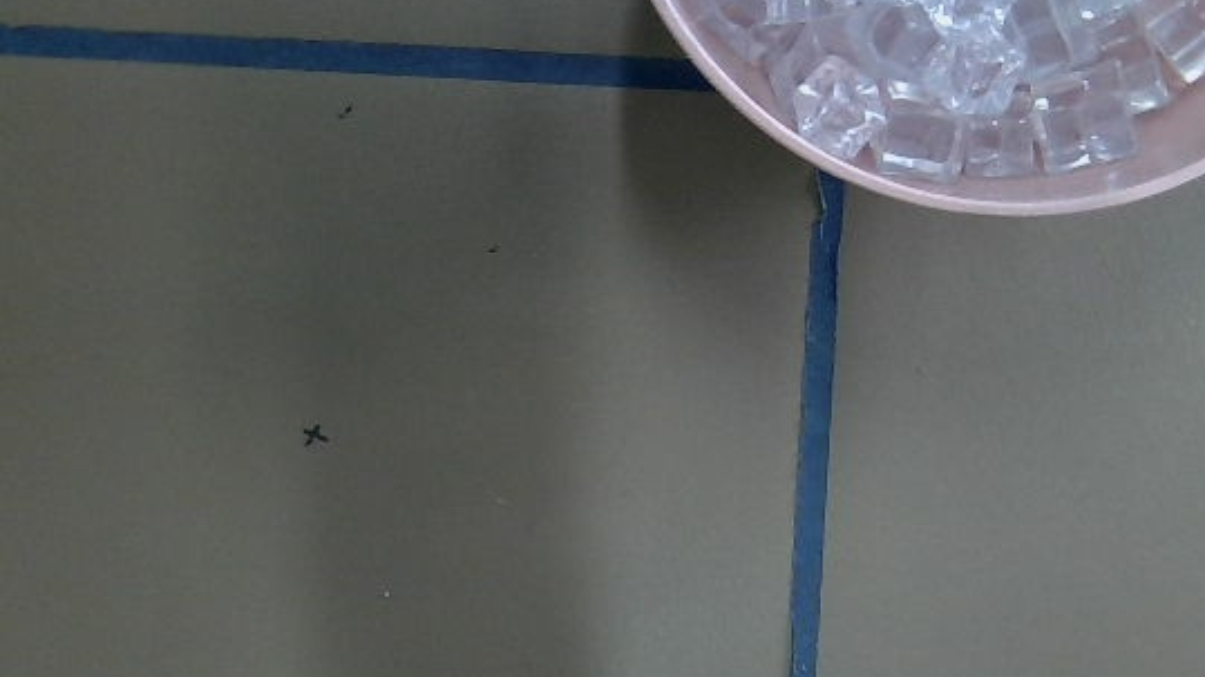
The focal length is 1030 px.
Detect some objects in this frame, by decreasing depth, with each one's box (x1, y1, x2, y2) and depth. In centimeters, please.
1. clear plastic cube: [1033, 60, 1138, 174], 28.9 cm
2. clear plastic cube: [961, 92, 1040, 179], 28.9 cm
3. clear plastic cube: [1095, 11, 1171, 114], 28.6 cm
4. clear plastic cube: [926, 22, 1026, 116], 28.6 cm
5. clear plastic cube: [872, 96, 961, 181], 28.1 cm
6. clear plastic cube: [794, 56, 885, 159], 27.7 cm

